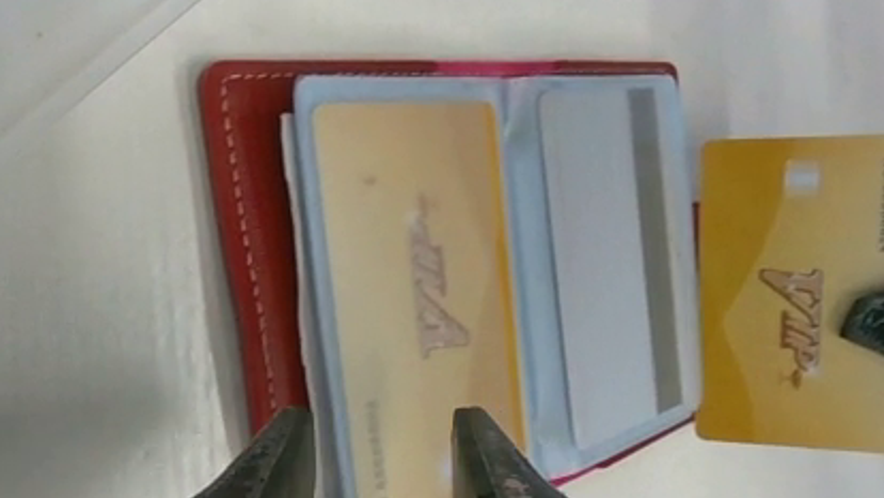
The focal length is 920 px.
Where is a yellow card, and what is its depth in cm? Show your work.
Pixel: (803, 197)
Endpoints: (795, 445), (811, 138)
Size in the image = √((811 − 795)² + (445 − 138)²) = 307 px
True size ≈ 8.4 cm
Depth = focal length × true size ÷ size in the image = 920 × 8.4 ÷ 307 = 25.2 cm
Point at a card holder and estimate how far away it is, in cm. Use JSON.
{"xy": [590, 137], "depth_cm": 22.5}
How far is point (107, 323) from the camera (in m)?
0.150
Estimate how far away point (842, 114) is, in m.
0.362
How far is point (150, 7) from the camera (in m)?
0.116
